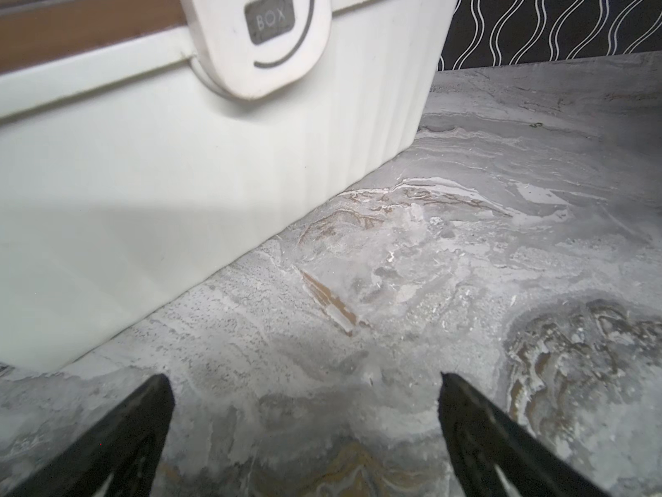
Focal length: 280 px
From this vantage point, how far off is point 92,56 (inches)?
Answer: 3 in.
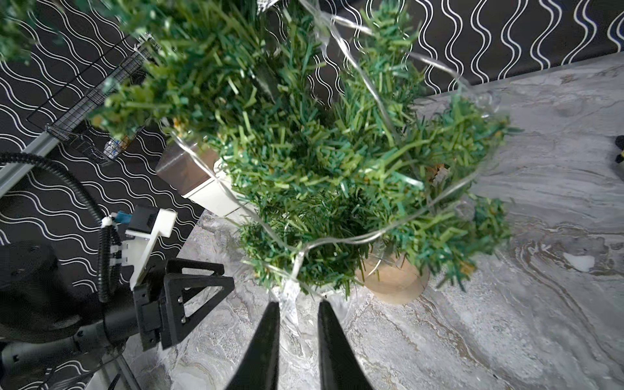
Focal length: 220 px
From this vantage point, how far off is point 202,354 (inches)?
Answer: 17 in.
